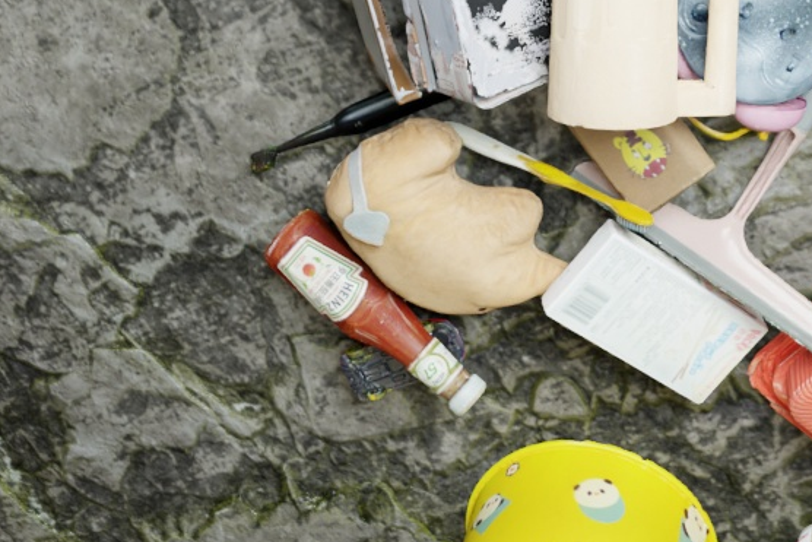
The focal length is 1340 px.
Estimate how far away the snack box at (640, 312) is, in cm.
101.9
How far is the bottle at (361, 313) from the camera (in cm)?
107.4
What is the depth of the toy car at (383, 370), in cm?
112.3
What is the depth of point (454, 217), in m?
0.988
